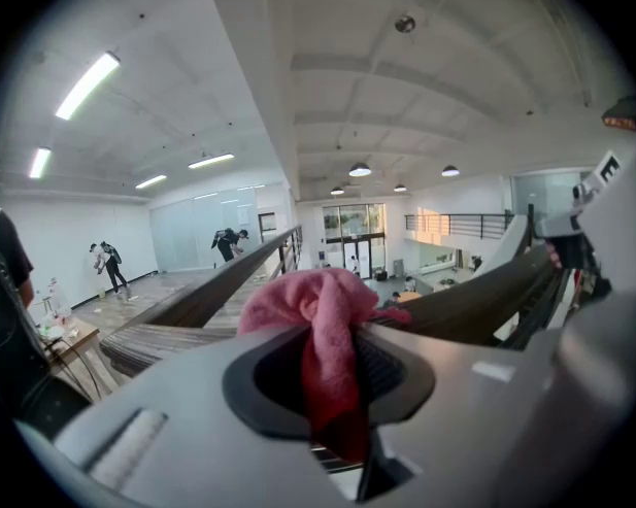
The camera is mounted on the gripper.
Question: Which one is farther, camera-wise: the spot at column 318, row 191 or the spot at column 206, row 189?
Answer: the spot at column 318, row 191

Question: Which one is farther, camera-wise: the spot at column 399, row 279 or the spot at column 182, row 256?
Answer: the spot at column 399, row 279

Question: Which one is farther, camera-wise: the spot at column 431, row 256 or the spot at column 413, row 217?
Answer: the spot at column 431, row 256

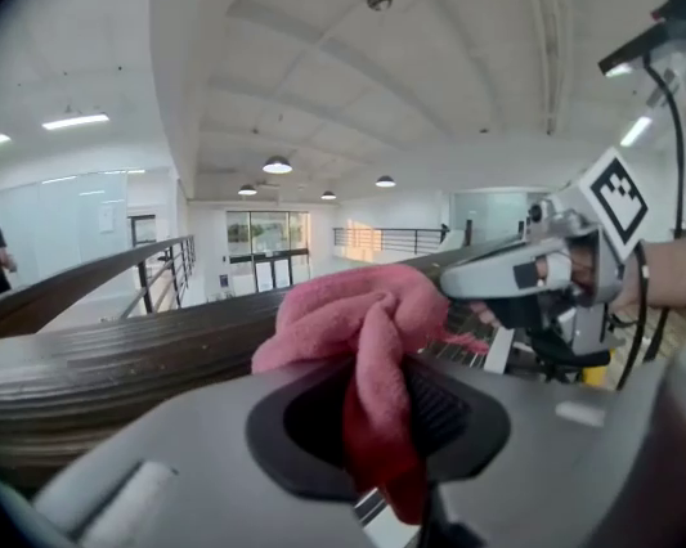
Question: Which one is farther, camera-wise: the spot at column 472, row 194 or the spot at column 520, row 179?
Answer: the spot at column 472, row 194

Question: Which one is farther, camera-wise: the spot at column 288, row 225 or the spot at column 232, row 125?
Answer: the spot at column 288, row 225

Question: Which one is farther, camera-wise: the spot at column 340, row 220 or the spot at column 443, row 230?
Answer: the spot at column 340, row 220

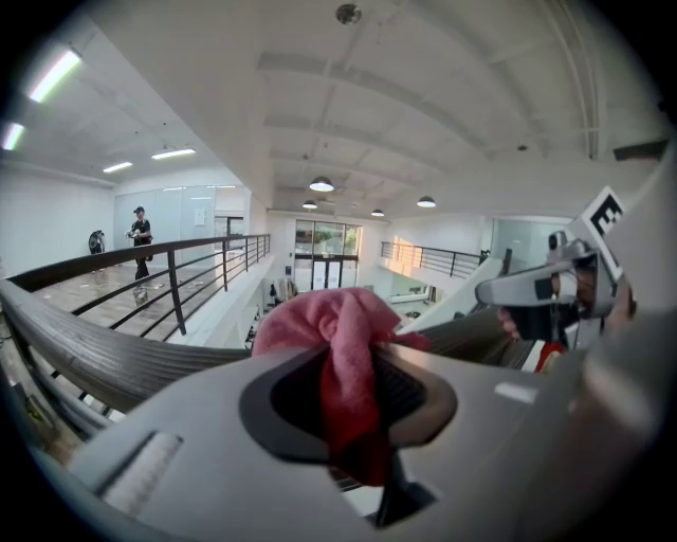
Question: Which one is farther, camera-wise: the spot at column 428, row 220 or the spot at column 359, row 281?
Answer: the spot at column 359, row 281

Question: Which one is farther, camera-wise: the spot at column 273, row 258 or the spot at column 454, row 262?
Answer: the spot at column 273, row 258

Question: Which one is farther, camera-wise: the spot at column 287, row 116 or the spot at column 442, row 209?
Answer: the spot at column 442, row 209

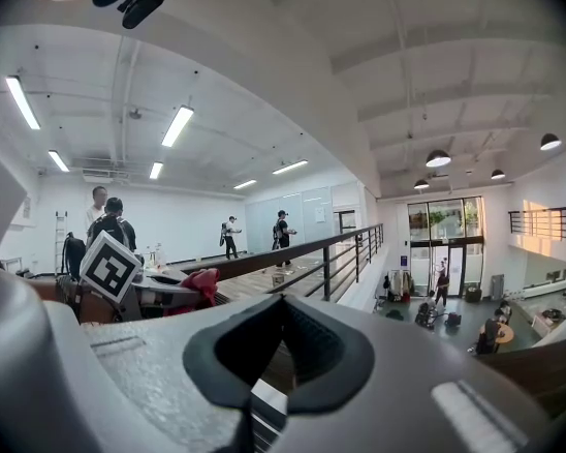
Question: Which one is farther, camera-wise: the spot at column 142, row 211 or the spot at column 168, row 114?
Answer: the spot at column 142, row 211

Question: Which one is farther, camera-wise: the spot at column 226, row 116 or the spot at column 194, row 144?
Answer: the spot at column 194, row 144

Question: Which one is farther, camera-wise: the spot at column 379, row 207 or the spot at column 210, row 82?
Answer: the spot at column 379, row 207

